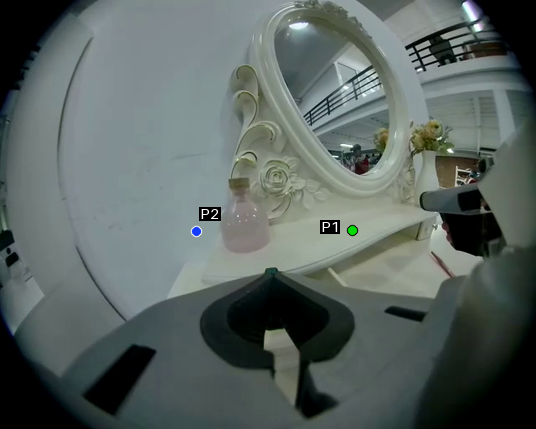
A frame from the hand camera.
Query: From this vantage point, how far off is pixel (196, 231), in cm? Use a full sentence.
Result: Pixel (196, 231) lies at roughly 27 cm from the camera.
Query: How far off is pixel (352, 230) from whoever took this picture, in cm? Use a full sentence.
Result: From the lens, pixel (352, 230) is about 21 cm away.
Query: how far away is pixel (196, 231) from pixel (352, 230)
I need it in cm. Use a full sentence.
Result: The vector from pixel (352, 230) to pixel (196, 231) has a length of 33 cm.
